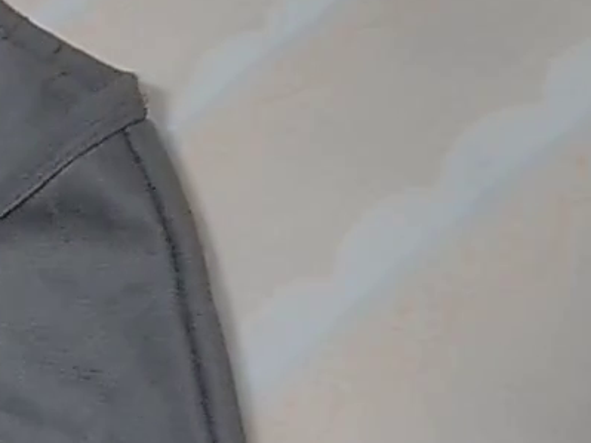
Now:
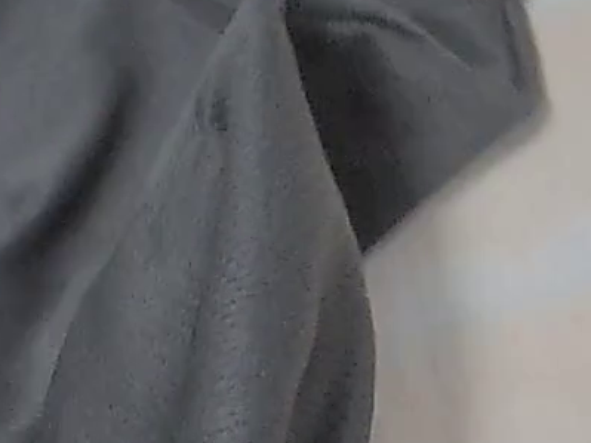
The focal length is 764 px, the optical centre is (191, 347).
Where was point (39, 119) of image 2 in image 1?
out of view
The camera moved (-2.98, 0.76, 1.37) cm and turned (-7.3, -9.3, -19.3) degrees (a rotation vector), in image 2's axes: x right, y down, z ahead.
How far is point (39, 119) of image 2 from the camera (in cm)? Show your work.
In image 1: out of view, so can't triangulate
Depth by eye ≈ 22.0 cm
